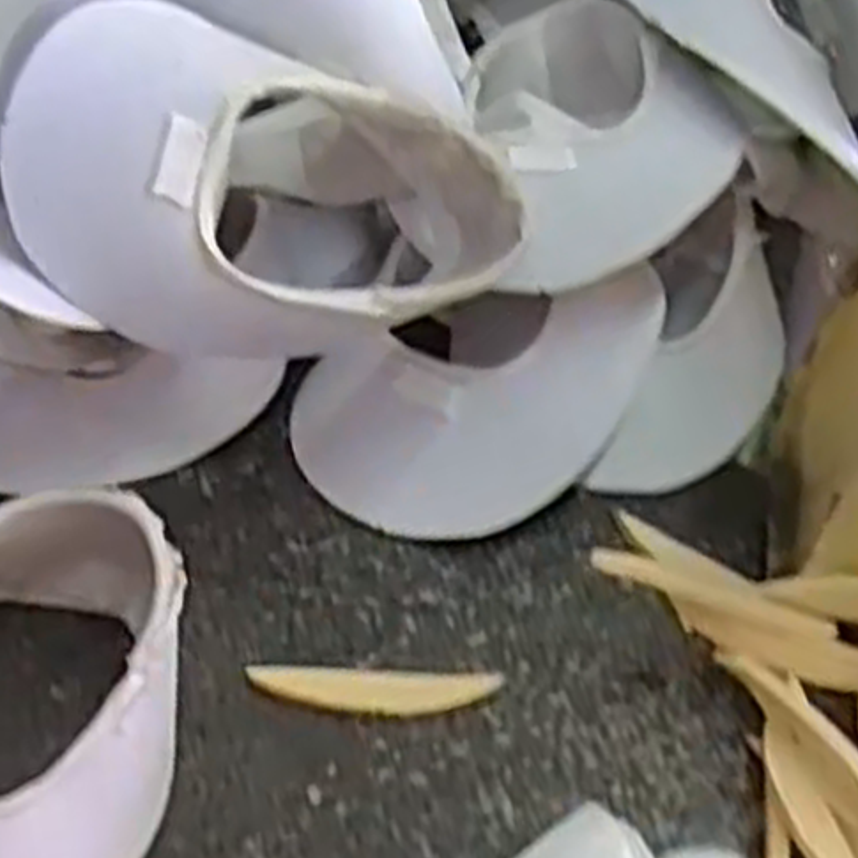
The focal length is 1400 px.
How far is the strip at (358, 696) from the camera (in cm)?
41.9
